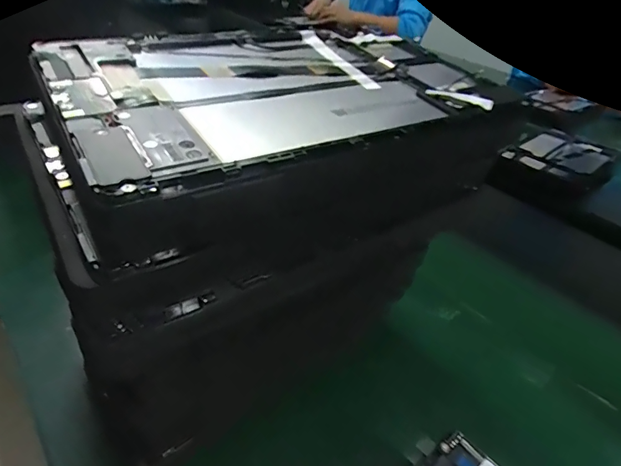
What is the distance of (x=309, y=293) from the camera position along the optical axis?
0.680 feet

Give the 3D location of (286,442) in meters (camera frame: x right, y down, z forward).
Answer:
(-0.017, 0.147, 0.293)

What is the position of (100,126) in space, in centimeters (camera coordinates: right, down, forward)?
(-8.1, -4.1, 16.0)

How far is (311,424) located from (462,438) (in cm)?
10.8

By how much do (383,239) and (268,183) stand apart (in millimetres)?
87

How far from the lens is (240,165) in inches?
5.98

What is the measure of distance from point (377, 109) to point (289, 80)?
0.053 metres

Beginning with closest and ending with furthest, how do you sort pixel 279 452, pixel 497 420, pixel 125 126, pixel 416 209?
pixel 125 126
pixel 416 209
pixel 279 452
pixel 497 420

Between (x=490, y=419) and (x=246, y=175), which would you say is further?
(x=490, y=419)

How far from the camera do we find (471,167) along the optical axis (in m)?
0.245

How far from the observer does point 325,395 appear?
0.310 m

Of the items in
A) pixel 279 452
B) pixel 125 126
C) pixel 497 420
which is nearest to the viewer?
pixel 125 126

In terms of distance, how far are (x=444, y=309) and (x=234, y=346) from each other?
288 mm

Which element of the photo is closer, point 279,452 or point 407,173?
point 407,173

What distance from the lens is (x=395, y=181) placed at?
199mm

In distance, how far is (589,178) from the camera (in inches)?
28.71

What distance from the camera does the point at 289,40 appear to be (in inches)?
11.25

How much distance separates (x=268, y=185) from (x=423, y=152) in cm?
8.5

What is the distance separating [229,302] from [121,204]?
0.067m

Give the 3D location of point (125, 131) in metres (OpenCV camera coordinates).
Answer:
(-0.070, -0.038, 0.157)

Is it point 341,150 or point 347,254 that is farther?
point 347,254

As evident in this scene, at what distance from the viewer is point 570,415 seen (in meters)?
0.353

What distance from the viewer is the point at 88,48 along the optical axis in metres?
0.216
